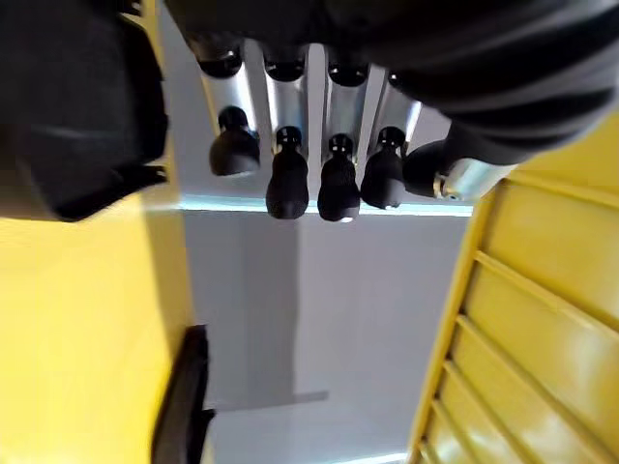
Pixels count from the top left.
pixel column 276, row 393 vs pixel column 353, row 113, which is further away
pixel column 276, row 393

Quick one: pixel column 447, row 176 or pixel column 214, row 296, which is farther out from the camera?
pixel column 214, row 296

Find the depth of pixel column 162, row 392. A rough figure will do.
roughly 17 inches

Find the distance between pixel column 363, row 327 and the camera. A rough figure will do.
roughly 43 inches

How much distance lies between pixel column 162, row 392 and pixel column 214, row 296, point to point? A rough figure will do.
roughly 21 inches

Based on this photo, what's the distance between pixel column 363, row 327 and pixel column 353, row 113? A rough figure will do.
roughly 41 inches

